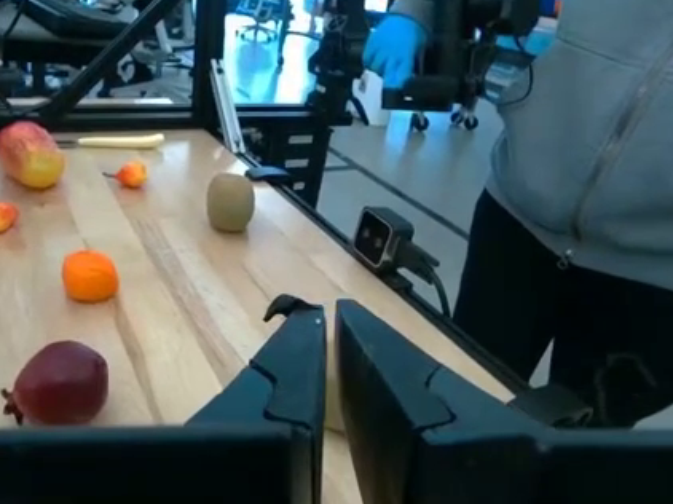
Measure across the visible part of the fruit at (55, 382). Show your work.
Real span ≈ 4.6 cm
Endpoints: (15, 382), (107, 382)
Span in pixels = 107 - 15 = 92 px
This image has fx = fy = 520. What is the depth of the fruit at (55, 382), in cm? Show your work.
Depth = focal length × real span / span in pixels = 520 × 4.6 / 92 = 26.0 cm
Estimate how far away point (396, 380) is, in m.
0.07
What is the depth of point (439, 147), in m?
4.00
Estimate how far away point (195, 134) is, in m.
0.77
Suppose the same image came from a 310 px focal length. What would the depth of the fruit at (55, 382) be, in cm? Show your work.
Depth = focal length × real span / span in pixels = 310 × 4.6 / 92 = 15.5 cm
